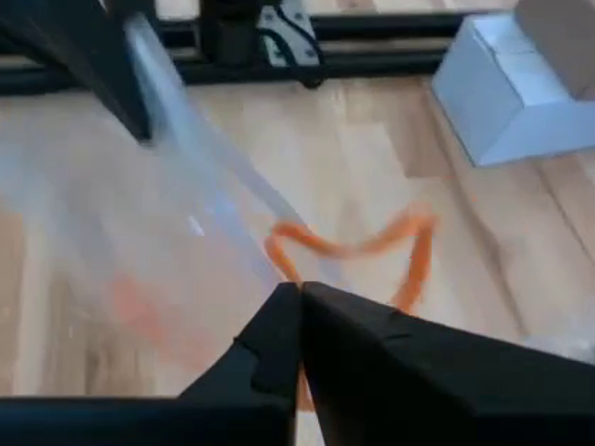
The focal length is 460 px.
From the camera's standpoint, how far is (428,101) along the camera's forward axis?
0.463 m

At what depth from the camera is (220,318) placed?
318mm

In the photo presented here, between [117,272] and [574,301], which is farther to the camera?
[574,301]

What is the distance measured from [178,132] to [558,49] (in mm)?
370

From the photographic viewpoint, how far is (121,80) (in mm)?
104

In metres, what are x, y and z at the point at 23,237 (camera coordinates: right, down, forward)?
(-0.204, 0.011, 0.322)

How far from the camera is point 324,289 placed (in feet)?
0.333

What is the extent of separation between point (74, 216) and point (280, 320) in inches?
12.10

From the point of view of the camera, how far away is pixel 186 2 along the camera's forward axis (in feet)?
1.567

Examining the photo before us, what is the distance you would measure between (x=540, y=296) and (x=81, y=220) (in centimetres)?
35.7

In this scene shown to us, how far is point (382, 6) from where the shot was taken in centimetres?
53.1

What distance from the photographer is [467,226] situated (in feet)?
1.295

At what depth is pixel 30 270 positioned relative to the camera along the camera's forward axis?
31.1 cm

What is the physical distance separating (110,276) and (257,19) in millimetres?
248

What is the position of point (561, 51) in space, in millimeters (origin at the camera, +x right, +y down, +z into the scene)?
(202, -132, 373)

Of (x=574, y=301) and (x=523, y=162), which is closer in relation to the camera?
(x=574, y=301)

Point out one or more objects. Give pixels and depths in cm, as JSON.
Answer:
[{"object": "bag", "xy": [166, 233], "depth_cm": 34.4}]

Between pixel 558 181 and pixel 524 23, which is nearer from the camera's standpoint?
pixel 524 23
